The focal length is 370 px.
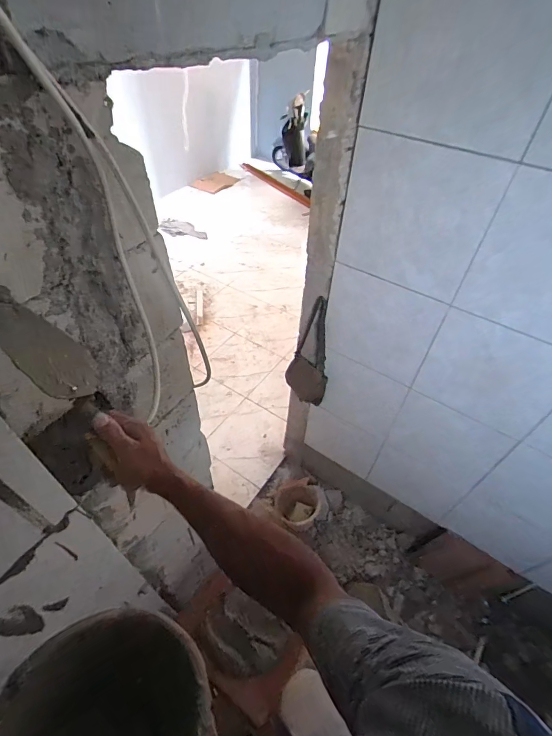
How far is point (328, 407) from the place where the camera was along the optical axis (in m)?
1.89

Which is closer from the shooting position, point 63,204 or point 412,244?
point 63,204

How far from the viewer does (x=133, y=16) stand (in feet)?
1.31

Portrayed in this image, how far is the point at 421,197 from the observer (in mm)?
984

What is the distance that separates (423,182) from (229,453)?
199.2 centimetres

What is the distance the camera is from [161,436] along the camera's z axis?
2.754ft

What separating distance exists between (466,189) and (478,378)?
24.93 inches

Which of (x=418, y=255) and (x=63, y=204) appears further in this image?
(x=418, y=255)

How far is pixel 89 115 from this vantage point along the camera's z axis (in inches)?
16.20

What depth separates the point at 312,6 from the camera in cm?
62.2

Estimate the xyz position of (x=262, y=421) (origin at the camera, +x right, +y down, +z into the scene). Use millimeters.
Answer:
(-100, 393, 2681)

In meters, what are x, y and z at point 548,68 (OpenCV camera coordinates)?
(0.483, -0.532, 0.651)

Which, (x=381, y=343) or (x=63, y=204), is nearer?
(x=63, y=204)

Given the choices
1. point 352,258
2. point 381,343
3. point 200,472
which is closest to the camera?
point 200,472

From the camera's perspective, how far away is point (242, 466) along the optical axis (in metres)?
2.45

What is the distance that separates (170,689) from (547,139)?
1.10m

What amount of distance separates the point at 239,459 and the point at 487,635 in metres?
1.75

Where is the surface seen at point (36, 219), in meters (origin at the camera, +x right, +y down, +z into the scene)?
(-0.270, -0.168, 0.415)

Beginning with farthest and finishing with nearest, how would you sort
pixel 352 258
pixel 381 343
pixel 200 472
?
1. pixel 381 343
2. pixel 352 258
3. pixel 200 472

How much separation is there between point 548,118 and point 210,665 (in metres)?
1.65

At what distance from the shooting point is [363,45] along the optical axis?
814mm

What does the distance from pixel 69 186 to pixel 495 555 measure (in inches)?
90.74

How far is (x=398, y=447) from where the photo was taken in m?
1.72
